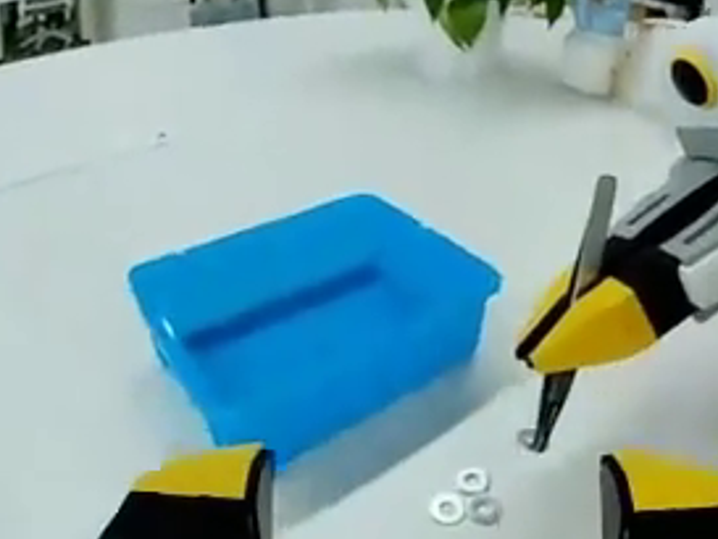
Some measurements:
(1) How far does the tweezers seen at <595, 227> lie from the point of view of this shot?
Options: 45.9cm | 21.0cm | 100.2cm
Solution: 21.0cm
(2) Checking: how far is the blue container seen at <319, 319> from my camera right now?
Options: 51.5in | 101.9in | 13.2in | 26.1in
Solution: 13.2in
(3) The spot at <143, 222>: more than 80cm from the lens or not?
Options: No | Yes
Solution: No
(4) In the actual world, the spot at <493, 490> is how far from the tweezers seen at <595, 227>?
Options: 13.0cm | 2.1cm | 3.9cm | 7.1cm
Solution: 13.0cm
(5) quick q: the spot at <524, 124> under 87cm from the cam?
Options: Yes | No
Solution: Yes
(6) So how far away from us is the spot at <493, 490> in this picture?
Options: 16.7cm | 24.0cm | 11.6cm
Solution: 24.0cm
